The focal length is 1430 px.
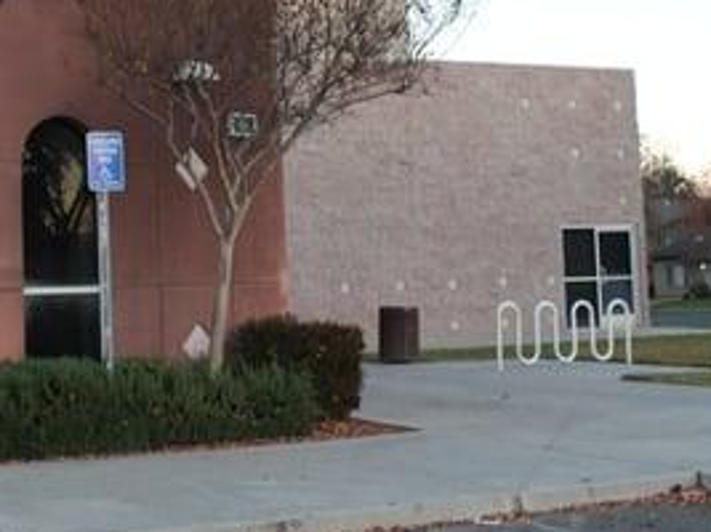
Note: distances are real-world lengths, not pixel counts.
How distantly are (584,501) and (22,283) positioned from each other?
5.90 meters

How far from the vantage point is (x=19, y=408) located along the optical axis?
1201cm

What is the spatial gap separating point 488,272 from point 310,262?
448 centimetres

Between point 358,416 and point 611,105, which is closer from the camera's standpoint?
point 358,416

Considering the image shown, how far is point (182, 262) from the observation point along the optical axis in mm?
14991

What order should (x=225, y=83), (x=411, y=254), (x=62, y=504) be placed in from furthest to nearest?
(x=411, y=254), (x=225, y=83), (x=62, y=504)

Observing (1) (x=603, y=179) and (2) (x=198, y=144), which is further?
(1) (x=603, y=179)

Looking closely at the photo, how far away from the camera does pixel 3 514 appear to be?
31.4 feet

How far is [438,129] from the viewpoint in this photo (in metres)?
30.4

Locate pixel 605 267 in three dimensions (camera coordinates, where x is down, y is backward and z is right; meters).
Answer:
(0.00, -33.29, 5.60)

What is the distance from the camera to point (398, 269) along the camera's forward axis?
29.6m

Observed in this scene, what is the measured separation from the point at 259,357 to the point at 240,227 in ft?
5.52

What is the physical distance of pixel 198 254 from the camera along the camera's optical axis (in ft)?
49.7

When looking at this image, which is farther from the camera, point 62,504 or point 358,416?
point 358,416

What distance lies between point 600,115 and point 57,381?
22901 mm

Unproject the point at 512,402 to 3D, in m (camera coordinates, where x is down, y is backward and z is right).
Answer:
(1.57, -16.91, 1.78)

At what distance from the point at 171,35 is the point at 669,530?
6042 mm

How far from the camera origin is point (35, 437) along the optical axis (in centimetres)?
1209

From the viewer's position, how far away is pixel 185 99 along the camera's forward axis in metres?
13.5

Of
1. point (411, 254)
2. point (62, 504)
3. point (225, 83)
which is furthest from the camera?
point (411, 254)

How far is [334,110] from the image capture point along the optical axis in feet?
46.6

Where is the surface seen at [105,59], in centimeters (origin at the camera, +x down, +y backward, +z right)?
(-192, -1312, -233)

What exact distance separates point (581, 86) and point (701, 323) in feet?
51.1
